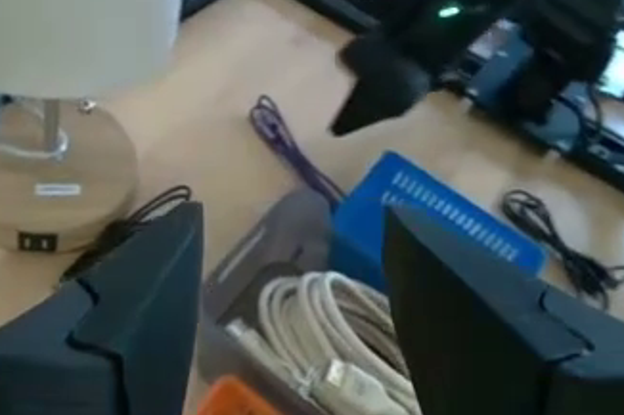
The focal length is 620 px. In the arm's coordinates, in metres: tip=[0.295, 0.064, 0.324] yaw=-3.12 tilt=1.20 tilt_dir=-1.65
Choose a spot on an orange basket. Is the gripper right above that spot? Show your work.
Orange basket: at (234, 414)
Going straight down, the gripper lands: below the picture
Error right in the picture ≈ 0.061 m
Error up in the picture ≈ 0.087 m
Picture right, in the arm's axes = (cos(yaw), sin(yaw)) = (cos(-3.12), sin(-3.12)) = (-1.000, -0.022)
Picture up, in the arm's axes = (-sin(yaw), cos(yaw)) = (0.022, -1.000)
Move = error right × picture right + error up × picture up = 0.061 × (-1.000, -0.022) + 0.087 × (0.022, -1.000) = (-0.059, -0.088) m
Goal = tip + move = (0.295, 0.064) + (-0.059, -0.088) = (0.236, -0.024) m
Length of the move = √((-0.059)² + (-0.088)²) = 0.106 m
Lined up (within 0.02 m)? 0.106 ≥ 0.02, so no
